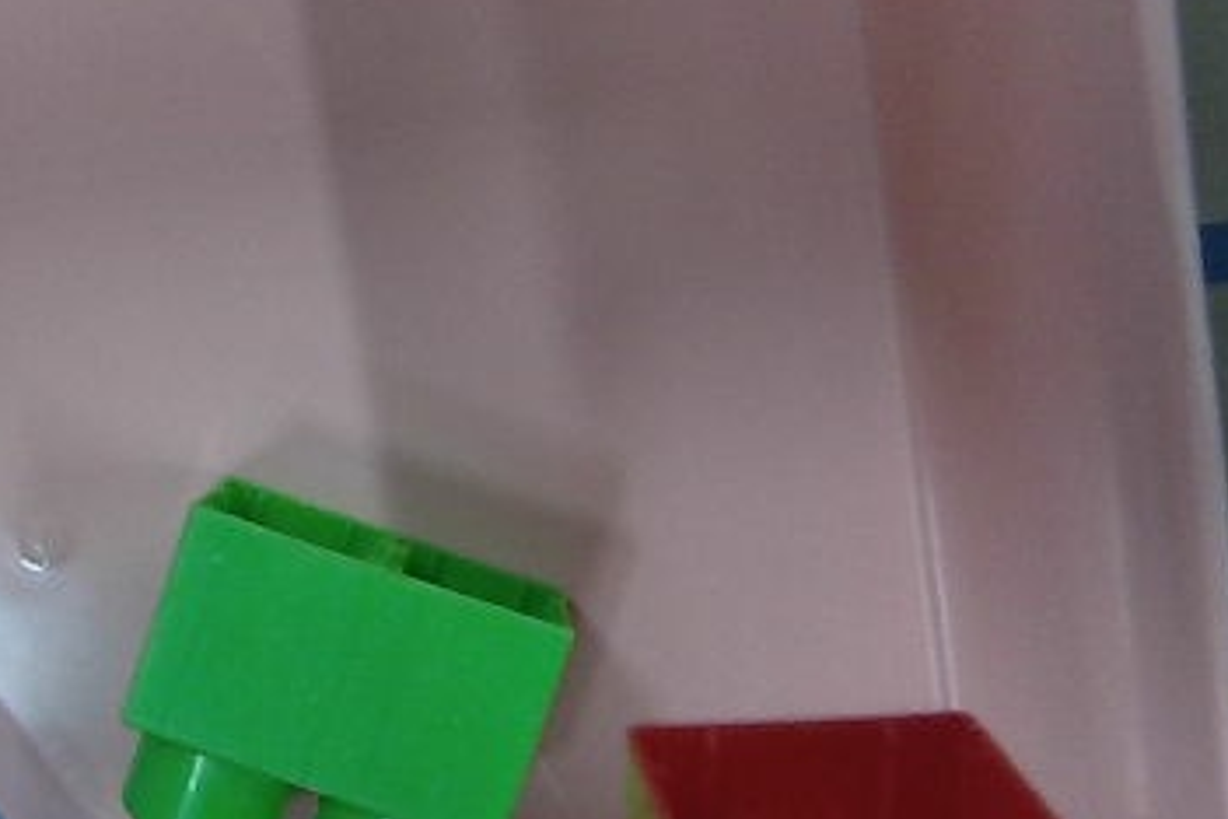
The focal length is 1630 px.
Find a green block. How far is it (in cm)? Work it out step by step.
Pixel: (344, 687)
Opposite edges: (146, 645), (529, 778)
Size in the image = √((529 - 146)² + (778 - 645)²) = 405 px
Physical size ≈ 6.4 cm
Depth = focal length × physical size / size in the image = 1630 × 6.4 / 405 = 25.8 cm
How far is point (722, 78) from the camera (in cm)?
27.9
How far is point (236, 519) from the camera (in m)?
0.256
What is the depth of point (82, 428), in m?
0.290
